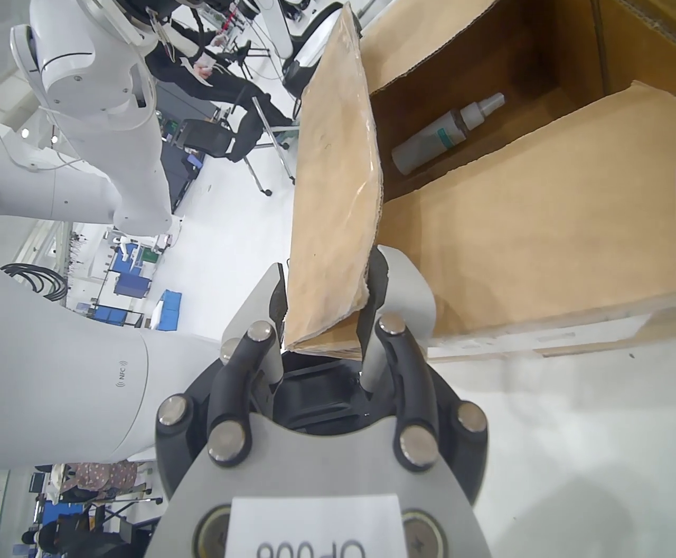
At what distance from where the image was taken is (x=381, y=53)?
212 millimetres

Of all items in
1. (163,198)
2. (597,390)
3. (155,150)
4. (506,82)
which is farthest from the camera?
(163,198)

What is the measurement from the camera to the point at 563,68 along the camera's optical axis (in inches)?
7.97

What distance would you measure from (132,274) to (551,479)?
214.44 inches

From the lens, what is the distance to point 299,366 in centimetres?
85.5

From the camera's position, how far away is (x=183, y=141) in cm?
169.5

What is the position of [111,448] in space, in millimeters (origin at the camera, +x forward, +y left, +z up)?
(353, 321, -264)

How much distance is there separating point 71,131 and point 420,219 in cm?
38.2

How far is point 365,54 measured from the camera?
0.23 meters

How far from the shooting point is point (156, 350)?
42.9cm

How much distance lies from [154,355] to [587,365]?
0.55 m

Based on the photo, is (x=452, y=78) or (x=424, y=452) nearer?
(x=424, y=452)

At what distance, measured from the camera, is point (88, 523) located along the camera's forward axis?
7.425 feet

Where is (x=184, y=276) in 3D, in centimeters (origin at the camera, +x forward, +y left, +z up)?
(323.9, 183.9, -7.5)

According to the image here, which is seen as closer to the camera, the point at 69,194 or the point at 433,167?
the point at 433,167

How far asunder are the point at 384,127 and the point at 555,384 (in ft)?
0.98

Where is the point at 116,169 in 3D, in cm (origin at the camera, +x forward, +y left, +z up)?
(34.0, 29.3, 14.0)

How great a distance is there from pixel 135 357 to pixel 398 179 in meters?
0.47

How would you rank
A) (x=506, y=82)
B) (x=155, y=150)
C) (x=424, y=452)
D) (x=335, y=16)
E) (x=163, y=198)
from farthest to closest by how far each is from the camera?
1. (x=335, y=16)
2. (x=163, y=198)
3. (x=155, y=150)
4. (x=506, y=82)
5. (x=424, y=452)

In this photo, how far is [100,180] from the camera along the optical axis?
425 millimetres

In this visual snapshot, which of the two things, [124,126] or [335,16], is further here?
[335,16]

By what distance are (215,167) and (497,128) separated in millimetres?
4189

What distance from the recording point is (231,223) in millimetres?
2686
